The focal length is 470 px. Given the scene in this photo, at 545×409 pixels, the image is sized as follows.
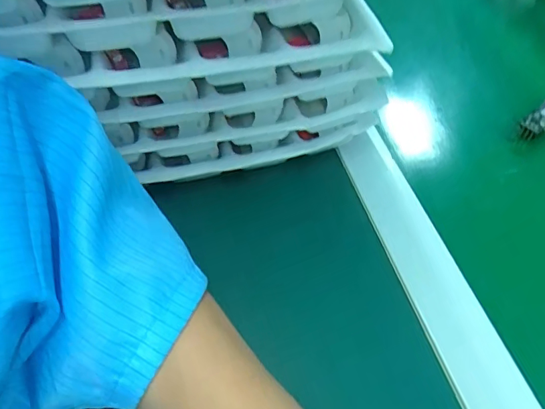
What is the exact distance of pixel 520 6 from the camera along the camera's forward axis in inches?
29.23

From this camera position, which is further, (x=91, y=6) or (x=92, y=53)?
(x=92, y=53)

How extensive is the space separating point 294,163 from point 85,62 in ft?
0.500

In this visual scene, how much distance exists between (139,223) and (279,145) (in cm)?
13.8

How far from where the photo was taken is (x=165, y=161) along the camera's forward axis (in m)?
0.310

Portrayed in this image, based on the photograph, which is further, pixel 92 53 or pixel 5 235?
pixel 92 53

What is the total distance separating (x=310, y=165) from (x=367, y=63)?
85 millimetres

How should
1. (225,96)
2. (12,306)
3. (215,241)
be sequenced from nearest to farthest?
(12,306)
(225,96)
(215,241)

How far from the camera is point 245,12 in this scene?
0.774ft

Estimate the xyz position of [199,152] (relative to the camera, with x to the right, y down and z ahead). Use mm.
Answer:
(-49, -35, 316)

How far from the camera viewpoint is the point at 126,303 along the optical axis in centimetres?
18.9

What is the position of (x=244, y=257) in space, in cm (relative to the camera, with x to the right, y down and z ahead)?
(-2.3, 4.3, 38.0)

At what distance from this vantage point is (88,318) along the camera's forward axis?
18.5cm

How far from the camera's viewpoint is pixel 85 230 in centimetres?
19.3

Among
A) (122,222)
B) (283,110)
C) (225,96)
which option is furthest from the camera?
(283,110)

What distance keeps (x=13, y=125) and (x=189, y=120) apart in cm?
12.3

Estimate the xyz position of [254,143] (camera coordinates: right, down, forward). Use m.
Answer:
(-0.013, -0.041, 0.323)

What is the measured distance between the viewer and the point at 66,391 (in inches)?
7.75

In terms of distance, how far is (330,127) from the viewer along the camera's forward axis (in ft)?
1.076

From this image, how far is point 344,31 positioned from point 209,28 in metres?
0.082

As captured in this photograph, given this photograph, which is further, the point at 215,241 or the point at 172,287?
the point at 215,241

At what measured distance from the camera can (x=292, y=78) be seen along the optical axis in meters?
0.285

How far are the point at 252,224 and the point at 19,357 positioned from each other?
201mm
